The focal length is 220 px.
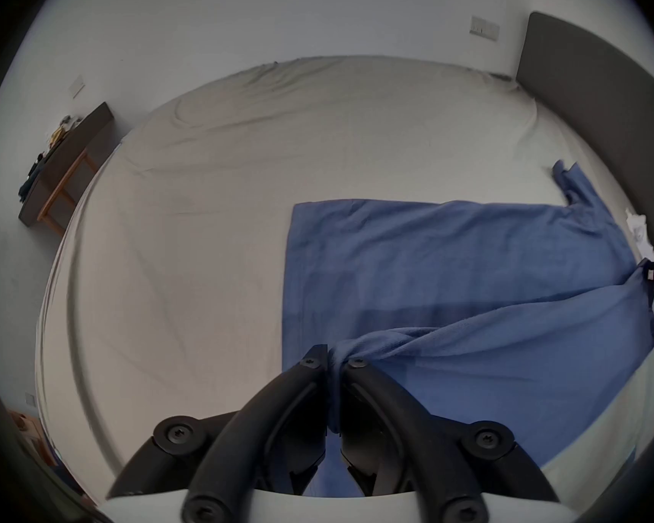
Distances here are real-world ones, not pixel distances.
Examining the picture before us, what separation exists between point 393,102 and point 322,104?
6.14 inches

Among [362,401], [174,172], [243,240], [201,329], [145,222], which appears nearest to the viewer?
[362,401]

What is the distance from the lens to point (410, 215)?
228 mm

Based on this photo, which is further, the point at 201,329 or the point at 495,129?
the point at 495,129

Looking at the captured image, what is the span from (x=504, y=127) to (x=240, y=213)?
574 millimetres

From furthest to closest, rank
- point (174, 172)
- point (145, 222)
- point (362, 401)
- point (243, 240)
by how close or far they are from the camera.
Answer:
1. point (174, 172)
2. point (145, 222)
3. point (243, 240)
4. point (362, 401)

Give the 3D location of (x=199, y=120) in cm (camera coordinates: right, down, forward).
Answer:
(-35.5, -37.9, 44.5)

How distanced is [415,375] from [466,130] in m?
0.425

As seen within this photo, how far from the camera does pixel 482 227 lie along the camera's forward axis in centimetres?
20.9

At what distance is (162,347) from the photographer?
190 millimetres

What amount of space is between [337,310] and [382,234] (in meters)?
0.091

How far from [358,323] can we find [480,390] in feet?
0.439

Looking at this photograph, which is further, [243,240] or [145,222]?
[145,222]

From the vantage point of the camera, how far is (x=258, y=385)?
0.168 meters

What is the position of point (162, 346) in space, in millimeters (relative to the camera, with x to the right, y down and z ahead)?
(-188, 99, 191)

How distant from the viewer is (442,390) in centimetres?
14.7

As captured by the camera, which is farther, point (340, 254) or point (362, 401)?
point (340, 254)

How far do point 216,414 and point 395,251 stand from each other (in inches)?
9.50

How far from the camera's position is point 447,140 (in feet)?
0.960

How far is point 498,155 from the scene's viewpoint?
0.271 metres

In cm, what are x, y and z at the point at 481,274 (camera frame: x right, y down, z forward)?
(15.8, 1.5, 18.6)

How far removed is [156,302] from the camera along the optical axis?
21.5 cm

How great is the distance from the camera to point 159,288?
224 millimetres
